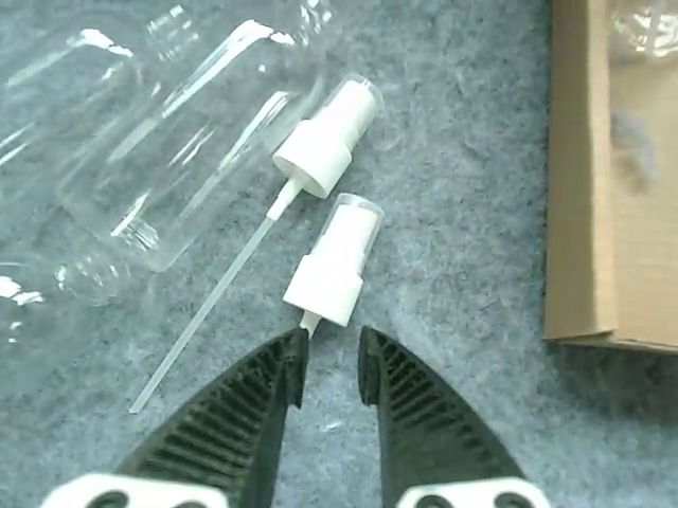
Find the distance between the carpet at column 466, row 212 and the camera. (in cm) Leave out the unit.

16.9

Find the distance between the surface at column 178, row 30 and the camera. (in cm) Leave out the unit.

19.4

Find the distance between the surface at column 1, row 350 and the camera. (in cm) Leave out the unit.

17.4

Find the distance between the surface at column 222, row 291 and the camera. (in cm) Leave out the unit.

17.1

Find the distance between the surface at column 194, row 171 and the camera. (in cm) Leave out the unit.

18.1

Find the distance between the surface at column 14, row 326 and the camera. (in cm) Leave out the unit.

17.5

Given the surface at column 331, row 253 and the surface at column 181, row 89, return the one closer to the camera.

surface at column 331, row 253

